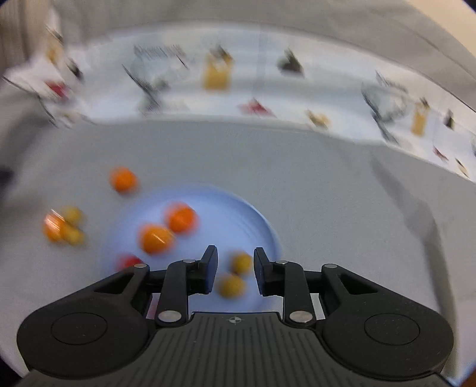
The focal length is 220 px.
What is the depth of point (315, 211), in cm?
31.6
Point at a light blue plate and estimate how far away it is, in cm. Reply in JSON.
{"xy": [232, 225], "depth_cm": 28.4}
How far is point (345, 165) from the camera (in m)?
0.385
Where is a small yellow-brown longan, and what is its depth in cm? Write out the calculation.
Position in the image: (232, 286)
Endpoints: (218, 286), (246, 286)
Size in the image = 246 - 218 = 28 px
True size ≈ 2.9 cm
Distance from the camera = focal length × true size / size in the image = 220 × 2.9 / 28 = 22.8 cm
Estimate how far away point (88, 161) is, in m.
0.347
